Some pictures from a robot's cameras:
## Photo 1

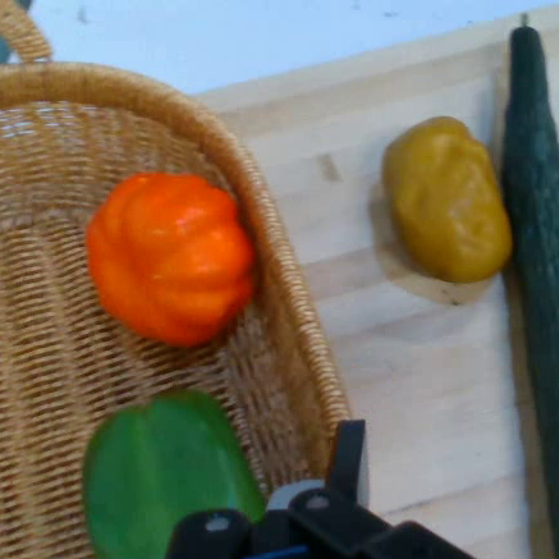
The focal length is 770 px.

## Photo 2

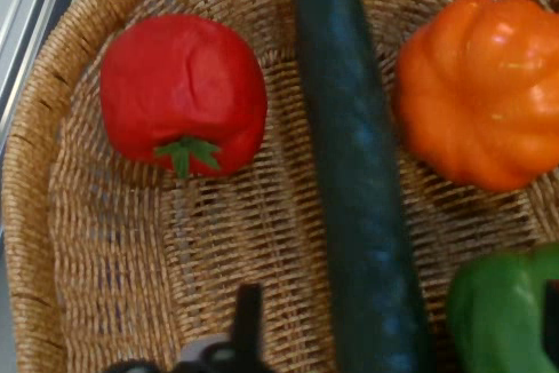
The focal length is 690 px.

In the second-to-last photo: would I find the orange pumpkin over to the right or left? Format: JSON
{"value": "left"}
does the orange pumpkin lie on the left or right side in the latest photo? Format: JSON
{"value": "right"}
